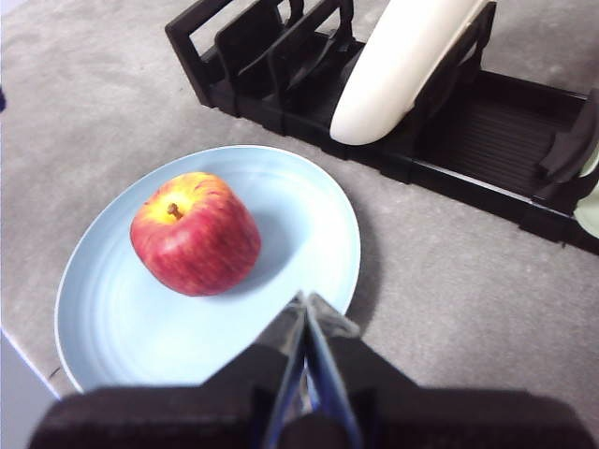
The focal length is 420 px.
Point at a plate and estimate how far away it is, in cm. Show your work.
Location: (299, 233)
Edge pixels: (55, 335), (345, 194)
Apparent size = √((345 − 55)² + (335 − 194)²) = 322 px
True size ≈ 20.4 cm
Distance from the camera = focal length × true size / apparent size = 420 × 20.4 / 322 = 26.6 cm
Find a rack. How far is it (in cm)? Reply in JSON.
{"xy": [468, 139], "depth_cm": 31.3}
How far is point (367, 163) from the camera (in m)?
0.320
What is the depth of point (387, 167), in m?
0.307
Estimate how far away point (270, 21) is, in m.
0.371
